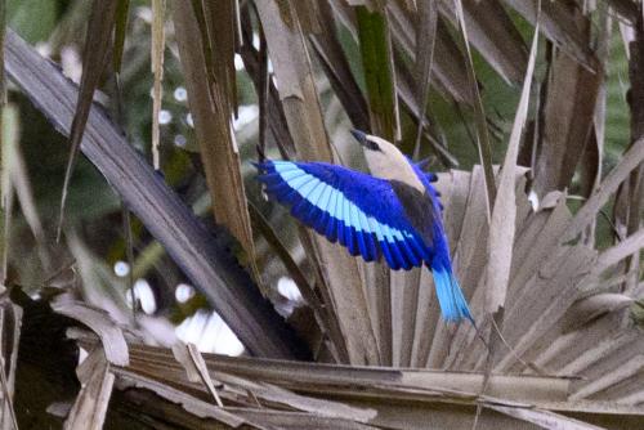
### In the actual world, the blue-bellied roller at column 372, row 213 is how far from point column 640, row 115? Answer in metres. Use a full sentence.
The Euclidean distance from the blue-bellied roller at column 372, row 213 to point column 640, row 115 measures 0.57 m.

### Point column 242, row 321 and point column 640, row 115: which one is nearer to the camera? Use a full sentence.
In the comparison between point column 242, row 321 and point column 640, row 115, the closer to the camera is point column 242, row 321.

### Which is further into the scene, the blue-bellied roller at column 372, row 213 or point column 594, row 165? Use a full sentence.
Comparing how far the blue-bellied roller at column 372, row 213 and point column 594, row 165 are from the camera, the farther is point column 594, row 165.

### Looking at this photo, what's the depth of point column 259, row 367? Answer in metres. Use a full sentence.
In camera coordinates, point column 259, row 367 has a depth of 2.20 m.

